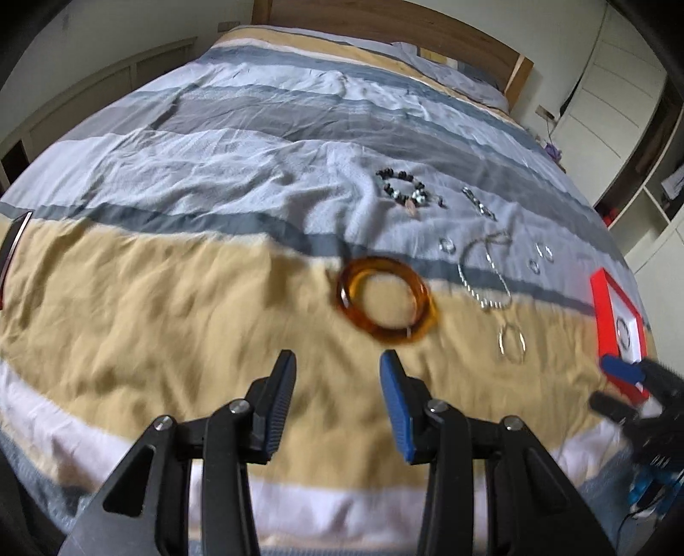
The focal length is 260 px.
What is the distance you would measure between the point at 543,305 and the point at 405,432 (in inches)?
11.31

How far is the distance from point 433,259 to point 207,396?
21.8 centimetres

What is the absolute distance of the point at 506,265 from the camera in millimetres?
261

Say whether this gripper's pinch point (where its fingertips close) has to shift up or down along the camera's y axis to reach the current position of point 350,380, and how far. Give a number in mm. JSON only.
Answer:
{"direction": "down", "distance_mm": 24}

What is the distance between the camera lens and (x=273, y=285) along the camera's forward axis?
18.2cm

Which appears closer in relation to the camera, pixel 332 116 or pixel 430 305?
pixel 430 305

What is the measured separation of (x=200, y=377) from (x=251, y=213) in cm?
14.0

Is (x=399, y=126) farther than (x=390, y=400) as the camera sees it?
Yes

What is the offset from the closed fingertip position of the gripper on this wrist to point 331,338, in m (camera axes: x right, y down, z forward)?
(-0.004, -0.001, 0.041)

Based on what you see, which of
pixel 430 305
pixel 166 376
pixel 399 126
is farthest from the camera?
pixel 399 126

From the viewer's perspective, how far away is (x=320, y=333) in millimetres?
171

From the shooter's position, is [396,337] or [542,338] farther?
[542,338]

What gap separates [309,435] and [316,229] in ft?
0.535

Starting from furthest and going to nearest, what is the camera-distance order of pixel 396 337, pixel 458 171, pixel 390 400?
pixel 458 171 > pixel 396 337 > pixel 390 400

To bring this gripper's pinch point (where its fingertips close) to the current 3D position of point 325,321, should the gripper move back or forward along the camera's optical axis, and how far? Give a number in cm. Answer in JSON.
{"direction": "forward", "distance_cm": 4.7}

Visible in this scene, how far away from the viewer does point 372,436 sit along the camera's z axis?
14.4 centimetres

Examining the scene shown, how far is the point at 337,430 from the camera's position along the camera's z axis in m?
0.144

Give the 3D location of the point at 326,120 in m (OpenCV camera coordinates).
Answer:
(-0.020, -0.271, 0.363)

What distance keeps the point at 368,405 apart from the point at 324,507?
0.238 feet

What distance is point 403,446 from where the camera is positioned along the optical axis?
6.9 cm

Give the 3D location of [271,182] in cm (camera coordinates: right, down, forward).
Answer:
(-6.7, -10.5, 24.2)

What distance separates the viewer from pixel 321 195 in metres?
0.251

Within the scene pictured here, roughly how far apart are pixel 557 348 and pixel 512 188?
329 mm

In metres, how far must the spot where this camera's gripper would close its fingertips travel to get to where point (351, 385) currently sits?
0.039

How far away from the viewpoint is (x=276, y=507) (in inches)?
4.38

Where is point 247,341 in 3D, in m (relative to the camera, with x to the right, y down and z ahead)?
(-0.058, 0.034, 0.158)

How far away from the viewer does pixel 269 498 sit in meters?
0.115
